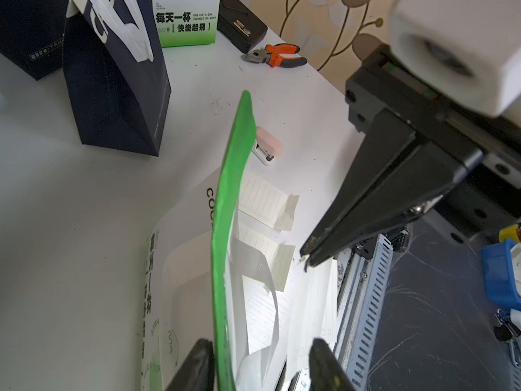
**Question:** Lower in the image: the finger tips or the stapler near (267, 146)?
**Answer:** The finger tips

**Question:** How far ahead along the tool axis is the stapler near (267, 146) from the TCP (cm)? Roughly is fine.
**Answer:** 40 cm

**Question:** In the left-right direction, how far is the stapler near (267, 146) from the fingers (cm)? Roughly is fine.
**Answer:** Right: 1 cm

